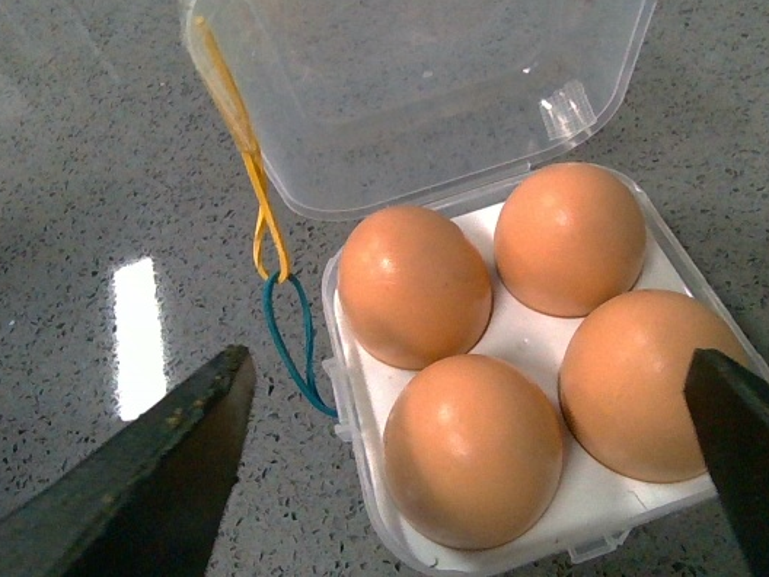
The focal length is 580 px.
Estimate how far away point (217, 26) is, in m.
0.11
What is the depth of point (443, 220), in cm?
15.5
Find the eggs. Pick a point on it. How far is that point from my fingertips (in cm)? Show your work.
Where the fingertips would meet: pixel (459, 364), depth ≈ 10.0 cm
Eggs: pixel (466, 366), depth ≈ 12.4 cm
Forward = object depth - fingertip depth = 12.4 - 10.0 = 2.4 cm
Right of the fingertips ≈ 0.4 cm
Down from the fingertips ≈ 0.6 cm
Total distance = √(forward² + right² + down²) = √(2.4² + 0.4² + 0.6²) = 2.5 cm
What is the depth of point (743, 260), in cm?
19.4
